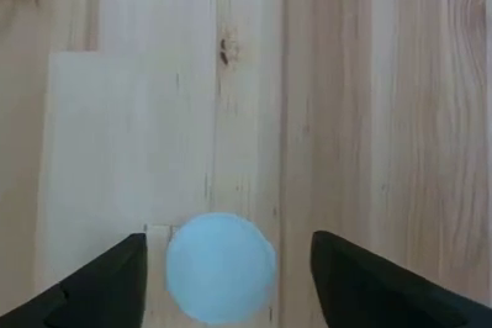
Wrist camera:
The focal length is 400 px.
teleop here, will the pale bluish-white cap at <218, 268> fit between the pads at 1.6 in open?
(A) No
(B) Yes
(B)
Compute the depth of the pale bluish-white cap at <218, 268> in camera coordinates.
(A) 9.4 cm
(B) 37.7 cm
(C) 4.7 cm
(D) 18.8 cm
(A)
